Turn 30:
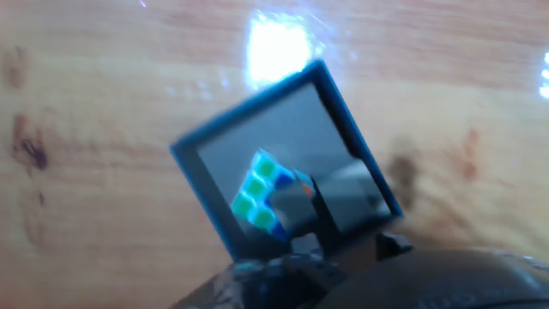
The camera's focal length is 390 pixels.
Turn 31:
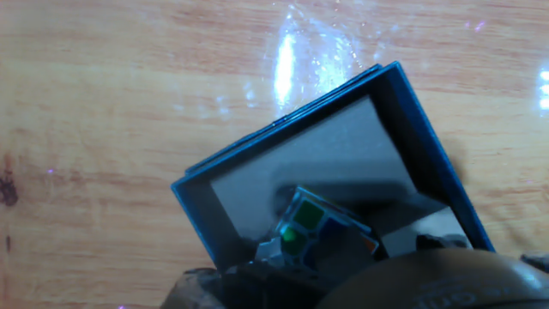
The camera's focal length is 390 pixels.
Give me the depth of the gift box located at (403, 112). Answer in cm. 24.3 centimetres
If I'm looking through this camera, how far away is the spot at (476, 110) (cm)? 28.8 centimetres
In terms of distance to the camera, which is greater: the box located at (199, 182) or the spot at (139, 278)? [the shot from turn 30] the spot at (139, 278)
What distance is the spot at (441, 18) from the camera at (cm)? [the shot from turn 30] 38.3 centimetres
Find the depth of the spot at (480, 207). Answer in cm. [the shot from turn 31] 29.3 centimetres
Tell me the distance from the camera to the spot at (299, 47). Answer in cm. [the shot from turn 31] 29.1 centimetres
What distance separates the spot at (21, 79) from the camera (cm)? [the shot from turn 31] 30.2 centimetres
